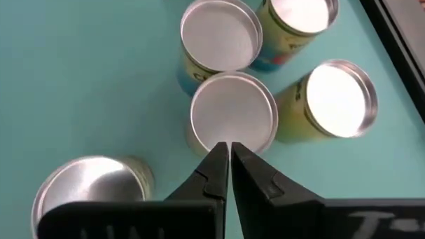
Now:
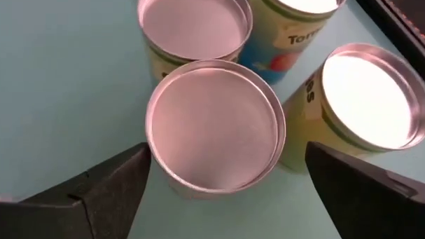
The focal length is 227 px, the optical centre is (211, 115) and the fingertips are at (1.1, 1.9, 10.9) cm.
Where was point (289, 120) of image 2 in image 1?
[281, 109]
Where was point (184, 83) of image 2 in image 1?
[214, 86]
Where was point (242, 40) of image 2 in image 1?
[254, 54]
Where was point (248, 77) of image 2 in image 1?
[257, 85]
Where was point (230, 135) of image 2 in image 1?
[242, 126]
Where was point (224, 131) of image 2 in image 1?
[239, 123]
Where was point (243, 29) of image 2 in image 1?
[255, 45]
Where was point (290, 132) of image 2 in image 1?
[282, 117]
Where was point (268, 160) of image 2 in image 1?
[266, 143]
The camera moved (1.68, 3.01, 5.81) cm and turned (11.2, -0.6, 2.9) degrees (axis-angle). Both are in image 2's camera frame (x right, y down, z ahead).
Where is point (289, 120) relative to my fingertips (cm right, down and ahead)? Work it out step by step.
In image 1: (281, 109)
Lens distortion: small
Corrected for the turn = (281, 109) rotated by (-11.2, 0.6, -2.9) degrees = (285, 150)
Disparity in y = 150 − 120 = 30 px
Pixels from centre = 150 − 115 = 35 px
Depth = (focal length × move down − pixels from centre × move ahead) / disparity = (227 × 3.01 − 35 × 5.81) / 30 = (683.27 − 203.35) / 30 = 479.92 / 30 = 16.0 cm
Right of the camera = (x − centre x) × depth / focal length = (289 − 211) × 16.0 / 227 = 5.5 cm
Down from the camera = (y − centre y) × depth / focal length = (120 − 115) × 16.0 / 227 = 0.4 cm
Offset = (right, down, depth) − fingertips = (5.5, 0.4, 16.0) − (1.1, 1.9, 10.9) = (4.4, -1.5, 5.1) cm
Between the fingers? no
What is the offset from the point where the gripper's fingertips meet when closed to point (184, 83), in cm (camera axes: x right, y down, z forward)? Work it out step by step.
In image 1: (214, 86)
Lens distortion: small
Corrected for the turn = (214, 86) rotated by (-11.2, 0.6, -2.9) degrees = (216, 130)
Disparity in y = 130 − 83 = 47 px
Pixels from centre = 130 − 115 = 15 px
Depth = (focal length × move down − pixels from centre × move ahead) / disparity = (227 × 3.01 − 15 × 5.81) / 47 = (683.27 − 87.15) / 47 = 596.12 / 47 = 12.7 cm
Right of the camera = (x − centre x) × depth / focal length = (184 − 211) × 12.7 / 227 = -1.5 cm
Down from the camera = (y − centre y) × depth / focal length = (83 − 115) × 12.7 / 227 = -1.8 cm
Offset = (right, down, depth) − fingertips = (-1.5, -1.8, 12.7) − (1.1, 1.9, 10.9) = (-2.6, -3.7, 1.8) cm
Between the fingers? no
